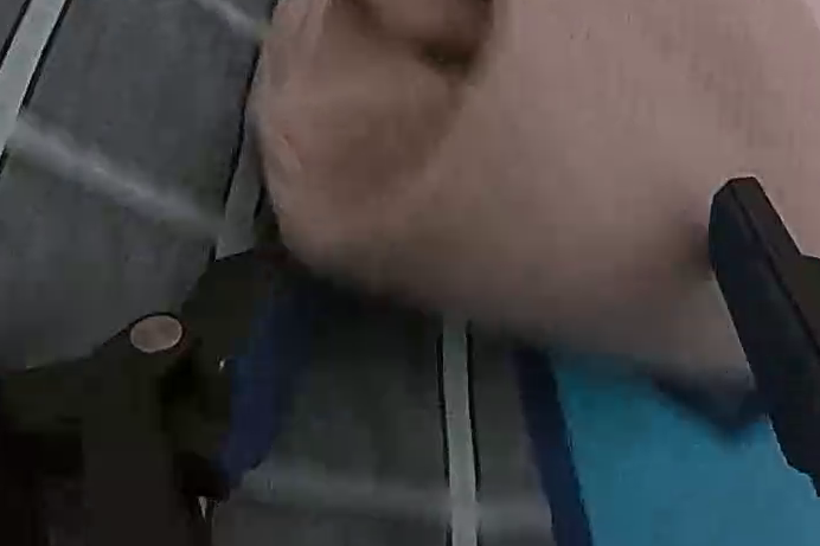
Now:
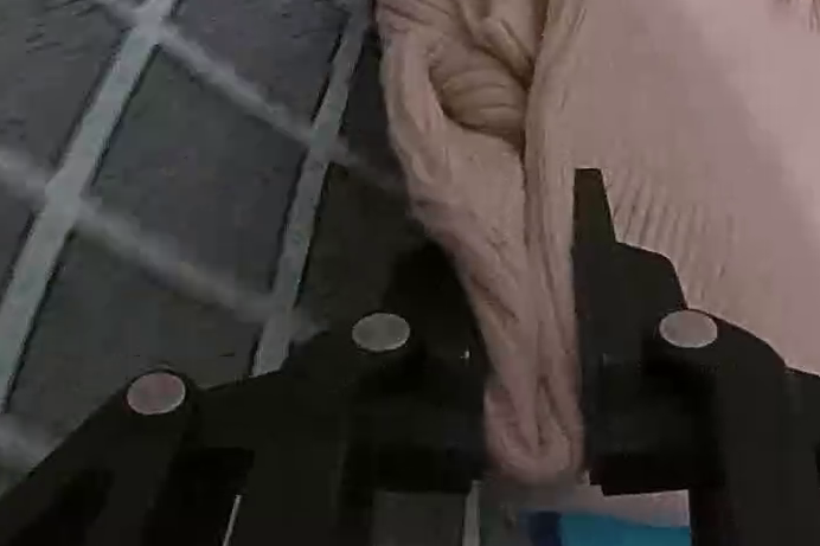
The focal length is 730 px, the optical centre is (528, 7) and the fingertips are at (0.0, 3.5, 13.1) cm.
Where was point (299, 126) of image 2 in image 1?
[253, 21]
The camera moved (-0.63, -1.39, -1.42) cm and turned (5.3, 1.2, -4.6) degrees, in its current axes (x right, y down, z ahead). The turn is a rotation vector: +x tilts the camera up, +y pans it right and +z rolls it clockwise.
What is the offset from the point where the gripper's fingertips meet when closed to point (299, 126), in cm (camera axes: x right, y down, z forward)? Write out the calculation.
Match in image 1: (253, 21)
Lens distortion: too large to triangulate
Depth ~ 13.7 cm
Right of the camera ~ -4.5 cm
Down from the camera ~ 2.3 cm
From the fingertips = (right, down, depth) - fingertips = (-4.5, 2.3, 13.7) - (0.0, 3.5, 13.1) = (-4.5, -1.2, 0.6) cm
Between the fingers? maybe
